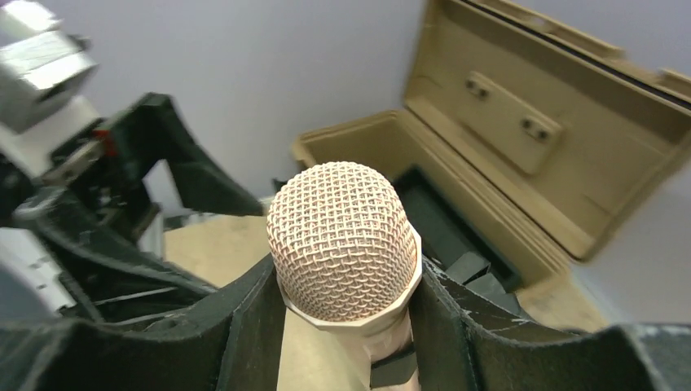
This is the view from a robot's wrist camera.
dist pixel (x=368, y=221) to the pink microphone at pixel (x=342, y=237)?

Around 8 mm, point to point.

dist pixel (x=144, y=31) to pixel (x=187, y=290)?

Around 476 mm, point to point.

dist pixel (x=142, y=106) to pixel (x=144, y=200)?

Around 71 mm, point to point.

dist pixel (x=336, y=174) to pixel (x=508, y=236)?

Around 504 mm, point to point.

